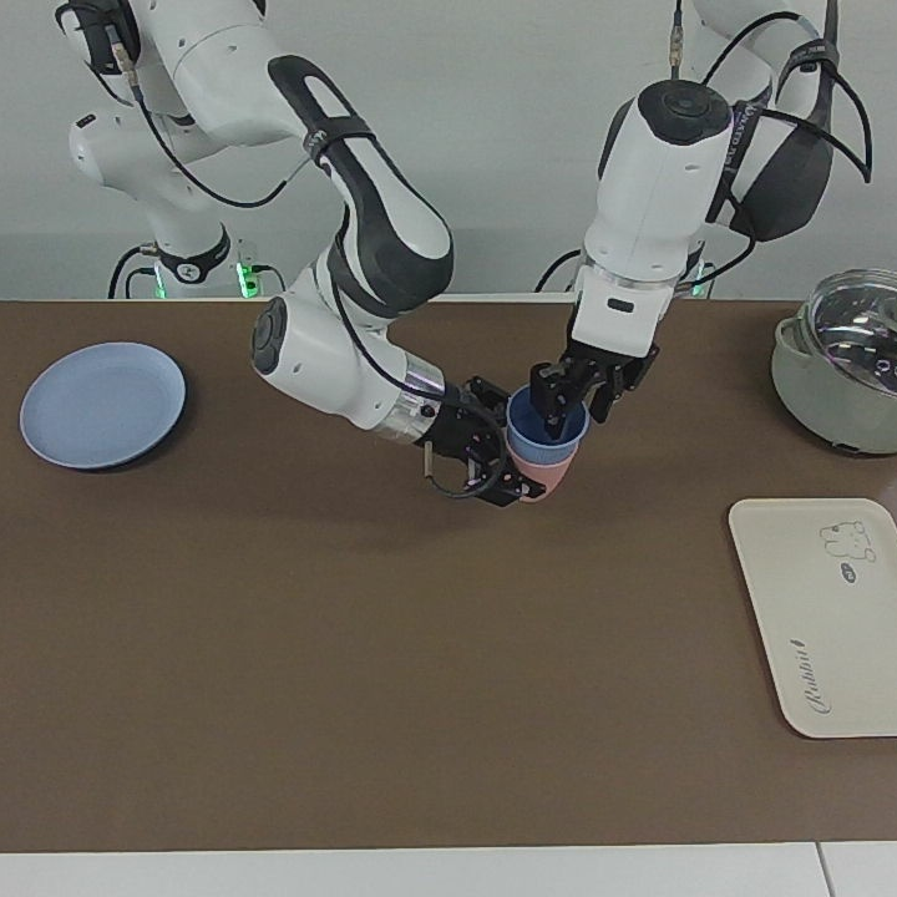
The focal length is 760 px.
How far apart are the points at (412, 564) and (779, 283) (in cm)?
162.1
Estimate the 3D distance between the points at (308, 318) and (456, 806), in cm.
52.7
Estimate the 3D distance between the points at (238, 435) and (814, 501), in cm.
79.1
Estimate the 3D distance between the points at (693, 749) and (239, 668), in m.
0.519
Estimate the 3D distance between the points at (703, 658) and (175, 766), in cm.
61.0
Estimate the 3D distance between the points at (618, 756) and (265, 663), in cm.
41.2
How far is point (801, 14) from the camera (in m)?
0.670
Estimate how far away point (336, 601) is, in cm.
93.9
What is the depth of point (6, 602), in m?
0.929
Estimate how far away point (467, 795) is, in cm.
81.1
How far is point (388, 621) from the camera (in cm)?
92.4
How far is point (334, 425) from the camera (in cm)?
110.2
